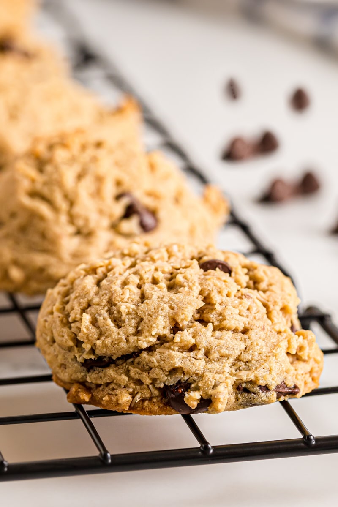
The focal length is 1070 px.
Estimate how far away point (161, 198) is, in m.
0.297
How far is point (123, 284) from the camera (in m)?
0.246
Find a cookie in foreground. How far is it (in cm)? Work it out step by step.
Pixel: (177, 332)
Endpoints: (39, 326), (314, 340)
Apparent span = √((314 - 39)² + (340 - 326)²) = 275 px
Actual span ≈ 6.2 cm
Distance from the camera = focal length · actual span / apparent span = 1070 · 6.2 / 275 = 24.1 cm
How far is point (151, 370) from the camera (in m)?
0.235
